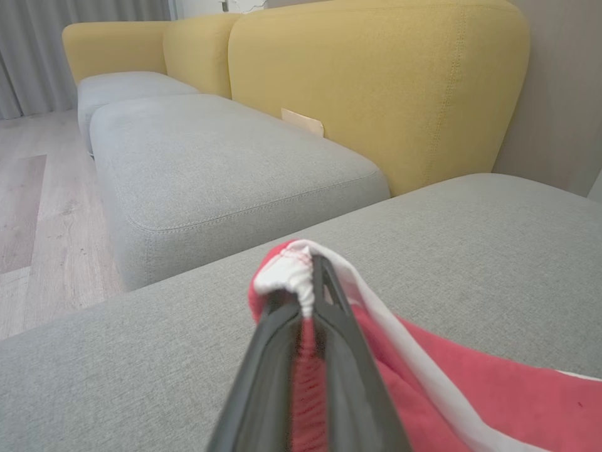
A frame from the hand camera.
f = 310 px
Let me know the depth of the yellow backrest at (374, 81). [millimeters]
729 mm

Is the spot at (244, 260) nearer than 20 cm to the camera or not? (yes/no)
no

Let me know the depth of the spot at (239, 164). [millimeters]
626 mm

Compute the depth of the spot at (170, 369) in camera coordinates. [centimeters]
21.8 cm

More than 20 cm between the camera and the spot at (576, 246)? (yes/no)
yes

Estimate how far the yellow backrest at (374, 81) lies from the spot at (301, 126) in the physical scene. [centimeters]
33.5 cm

